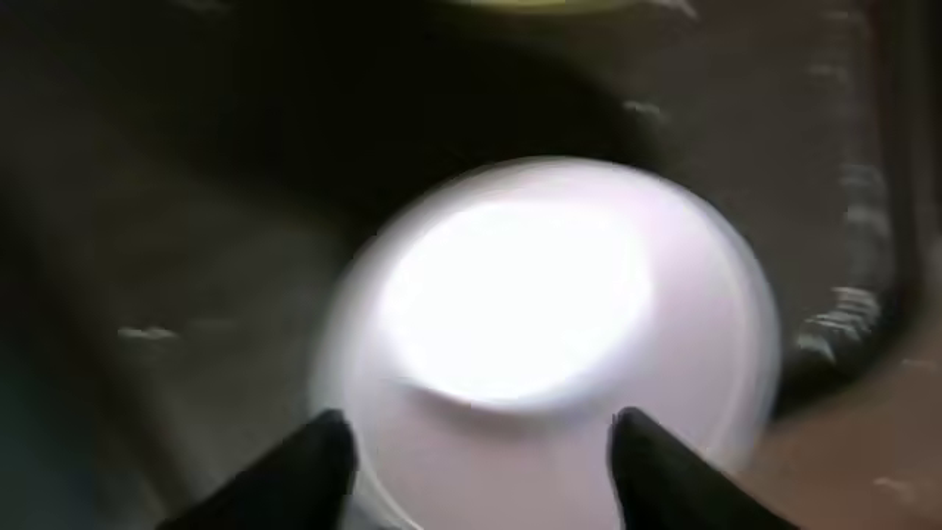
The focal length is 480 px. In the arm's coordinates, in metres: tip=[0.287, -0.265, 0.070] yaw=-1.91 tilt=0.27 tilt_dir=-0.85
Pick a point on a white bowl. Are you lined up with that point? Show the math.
White bowl: pixel (514, 295)
Where the gripper would land: (445, 321)
Error right in the image ≈ 0.022 m
Error up in the image ≈ 0.009 m
Image right, in the arm's axes = (cos(yaw), sin(yaw)) = (cos(-1.91), sin(-1.91)) = (-0.333, -0.943)
Image up, in the arm's axes = (-sin(yaw), cos(yaw)) = (0.943, -0.333)
Move = error right × image right + error up × image up = 0.022 × (-0.333, -0.943) + 0.009 × (0.943, -0.333) = (0.001, -0.024) m
New position = tip + move = (0.287, -0.265) + (0.001, -0.024) = (0.288, -0.289) m
Length of the move = √(0.001² + (-0.024)²) = 0.024 m
Lined up (within 0.02 m)? 0.024 ≥ 0.02, so no
